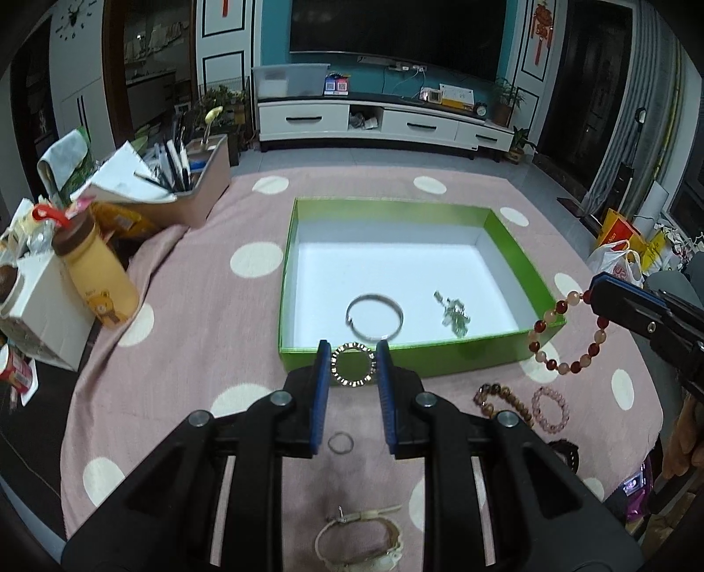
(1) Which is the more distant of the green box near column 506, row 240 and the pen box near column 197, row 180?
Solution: The pen box
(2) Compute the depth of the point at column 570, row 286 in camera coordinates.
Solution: 35.4 cm
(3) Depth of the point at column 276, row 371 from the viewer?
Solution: 24.1 cm
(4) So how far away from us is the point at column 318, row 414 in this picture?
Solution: 7.6 cm
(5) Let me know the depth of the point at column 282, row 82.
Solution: 133.9 cm
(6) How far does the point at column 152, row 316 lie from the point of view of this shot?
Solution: 26.0 cm
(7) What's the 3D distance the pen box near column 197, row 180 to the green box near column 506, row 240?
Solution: 46.8 cm
